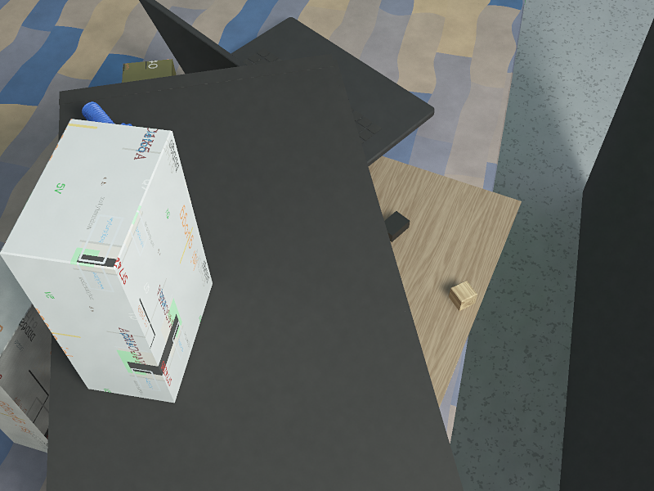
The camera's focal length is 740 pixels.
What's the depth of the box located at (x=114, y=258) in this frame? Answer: I'd estimate 368 mm.
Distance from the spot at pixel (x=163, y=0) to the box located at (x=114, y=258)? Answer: Looks like 1062 mm.
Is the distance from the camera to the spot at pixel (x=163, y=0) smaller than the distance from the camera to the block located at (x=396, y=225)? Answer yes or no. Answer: No.
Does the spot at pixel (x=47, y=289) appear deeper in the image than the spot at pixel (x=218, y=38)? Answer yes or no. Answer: No.
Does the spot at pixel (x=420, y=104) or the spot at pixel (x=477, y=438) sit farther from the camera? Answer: The spot at pixel (x=477, y=438) is farther.
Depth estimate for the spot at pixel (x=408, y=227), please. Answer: 1007 mm from the camera.
